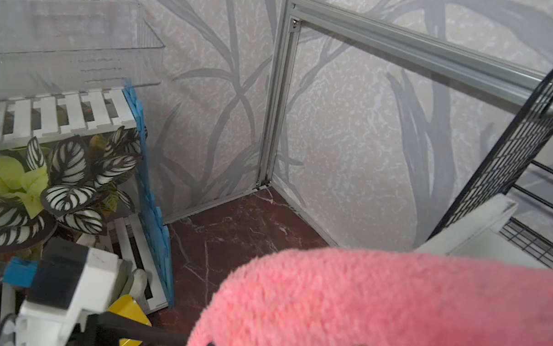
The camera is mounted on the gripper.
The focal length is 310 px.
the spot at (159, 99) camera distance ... 0.556 meters
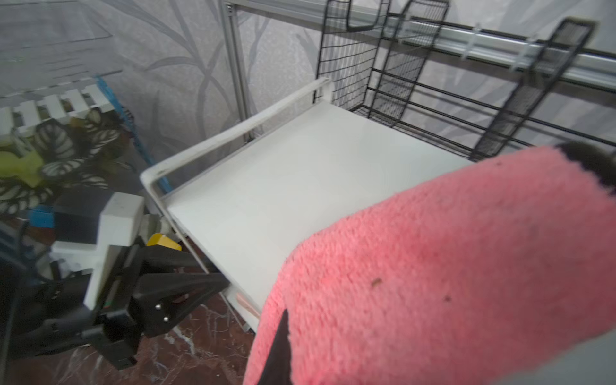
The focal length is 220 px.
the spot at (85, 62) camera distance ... 0.356 meters
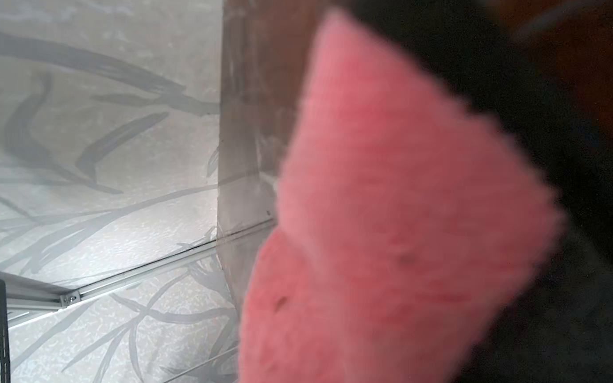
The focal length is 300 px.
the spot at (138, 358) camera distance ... 0.711 meters
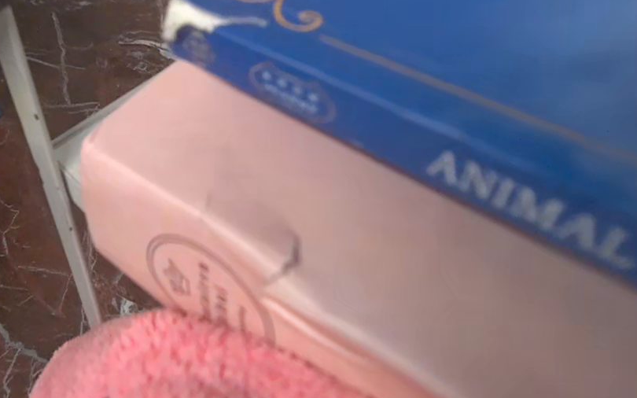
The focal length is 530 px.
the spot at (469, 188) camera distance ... 0.078 meters
